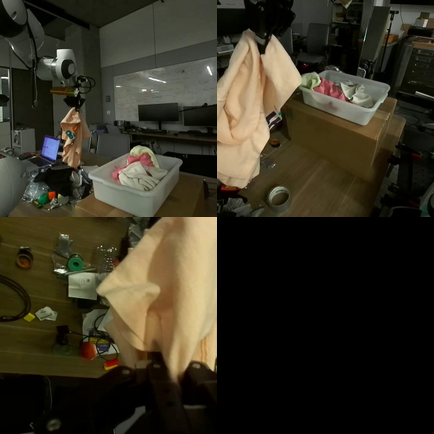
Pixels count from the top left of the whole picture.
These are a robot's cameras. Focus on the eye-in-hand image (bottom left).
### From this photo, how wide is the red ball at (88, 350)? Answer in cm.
7.2 cm

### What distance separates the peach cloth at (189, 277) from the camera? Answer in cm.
12.1 cm

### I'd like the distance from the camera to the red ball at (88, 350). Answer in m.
0.979 m

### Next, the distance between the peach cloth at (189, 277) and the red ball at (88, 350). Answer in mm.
890 mm

